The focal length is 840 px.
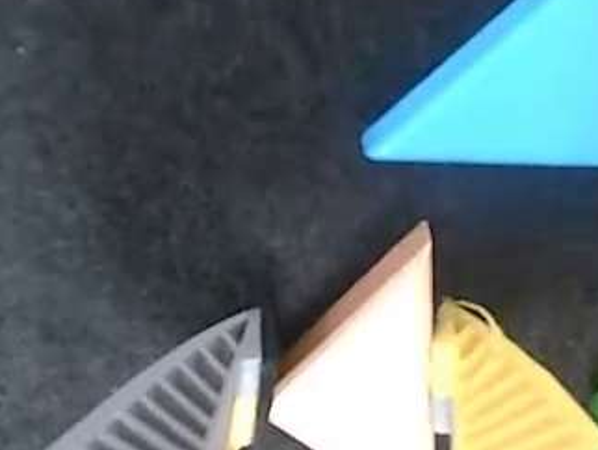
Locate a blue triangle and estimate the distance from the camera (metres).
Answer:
(569, 75), 0.106 metres

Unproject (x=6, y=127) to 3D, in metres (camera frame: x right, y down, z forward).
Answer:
(-0.036, -0.012, 0.105)

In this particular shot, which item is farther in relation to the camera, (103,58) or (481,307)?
(481,307)

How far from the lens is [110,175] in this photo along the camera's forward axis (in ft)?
0.363

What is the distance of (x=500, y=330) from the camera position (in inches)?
4.97

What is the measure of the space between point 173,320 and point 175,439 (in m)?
0.025

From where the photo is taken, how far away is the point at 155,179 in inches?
4.38

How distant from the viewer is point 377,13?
0.337 feet

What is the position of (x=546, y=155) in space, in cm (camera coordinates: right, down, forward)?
(3.3, -0.9, 11.2)

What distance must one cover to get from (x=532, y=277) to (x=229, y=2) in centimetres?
5.8

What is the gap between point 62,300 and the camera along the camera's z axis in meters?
0.115

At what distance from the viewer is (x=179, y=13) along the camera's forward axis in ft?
0.332

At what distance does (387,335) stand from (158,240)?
0.034 metres

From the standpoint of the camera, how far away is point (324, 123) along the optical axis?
109 mm

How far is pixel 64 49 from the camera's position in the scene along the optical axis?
0.334ft

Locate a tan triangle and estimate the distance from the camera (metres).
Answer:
(366,389), 0.122 metres

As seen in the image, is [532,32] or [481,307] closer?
[532,32]
